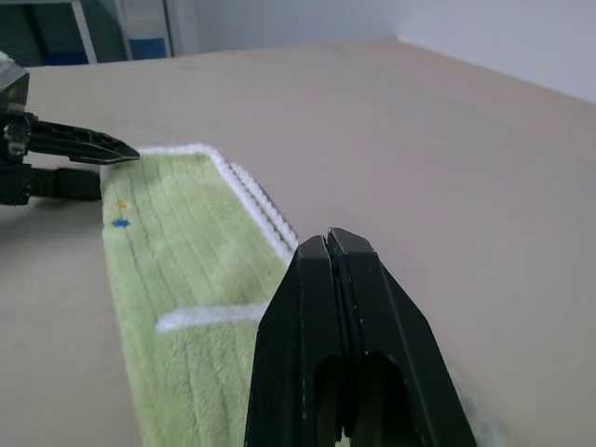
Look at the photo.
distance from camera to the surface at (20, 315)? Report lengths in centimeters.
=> 20.7 centimeters
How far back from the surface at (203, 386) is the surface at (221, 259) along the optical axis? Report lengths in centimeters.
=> 7.1 centimeters
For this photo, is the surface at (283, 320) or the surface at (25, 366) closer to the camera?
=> the surface at (283, 320)
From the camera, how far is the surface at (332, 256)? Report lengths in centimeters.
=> 8.0 centimeters
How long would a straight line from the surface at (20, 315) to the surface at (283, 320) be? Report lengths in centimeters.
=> 21.2 centimeters
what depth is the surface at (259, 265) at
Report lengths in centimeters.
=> 22.8 centimeters
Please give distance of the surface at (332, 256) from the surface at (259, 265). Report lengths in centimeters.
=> 15.2 centimeters
